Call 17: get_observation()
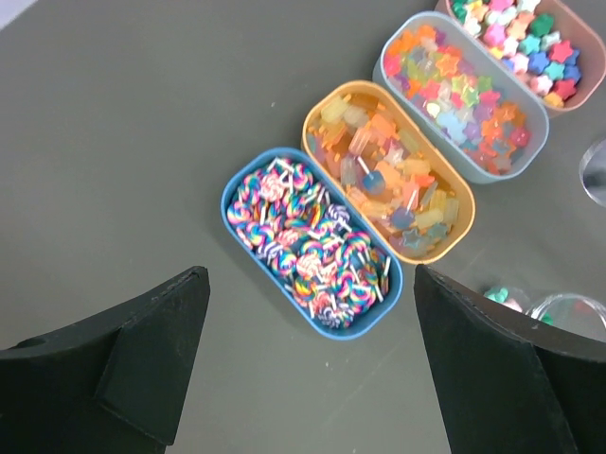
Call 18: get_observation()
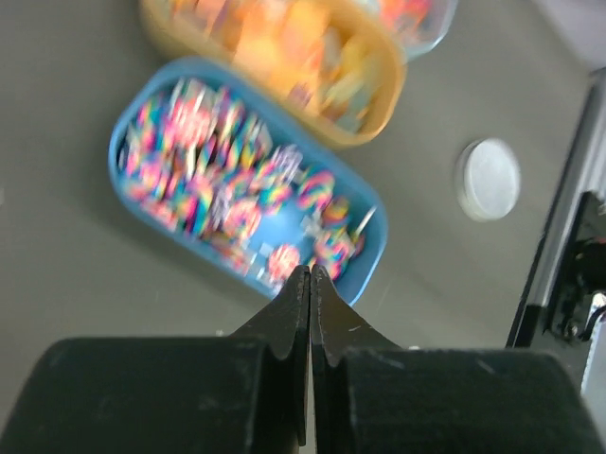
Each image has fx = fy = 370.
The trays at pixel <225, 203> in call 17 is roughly 10.4 centimetres across.
